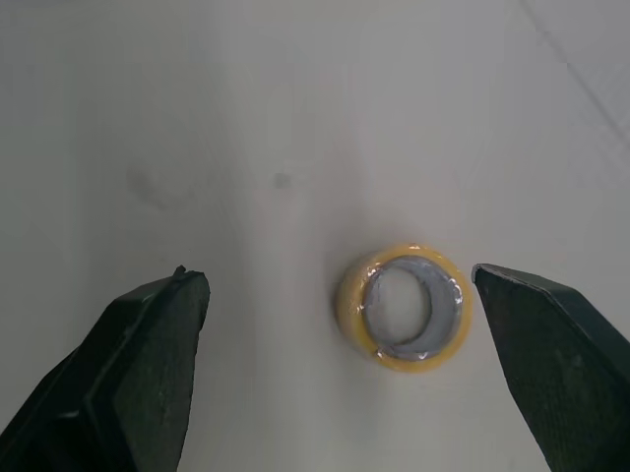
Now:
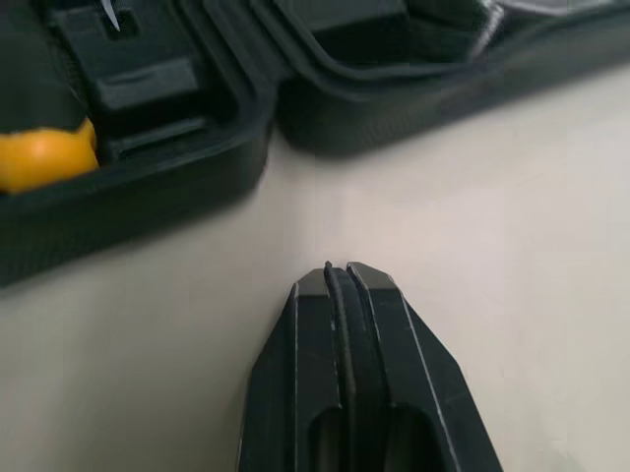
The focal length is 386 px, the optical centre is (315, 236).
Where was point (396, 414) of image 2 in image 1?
on the gripper
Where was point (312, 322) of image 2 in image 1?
on the gripper
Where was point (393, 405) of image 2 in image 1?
on the gripper
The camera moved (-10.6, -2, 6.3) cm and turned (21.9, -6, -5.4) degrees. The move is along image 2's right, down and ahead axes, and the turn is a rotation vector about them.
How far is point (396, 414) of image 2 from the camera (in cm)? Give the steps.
Same point in image 1: it moves with the camera, so can't triangulate
Depth by eye ≈ 5.7 cm
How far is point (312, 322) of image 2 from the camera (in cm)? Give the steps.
Same point in image 1: it moves with the camera, so can't triangulate
Depth by eye ≈ 6.7 cm
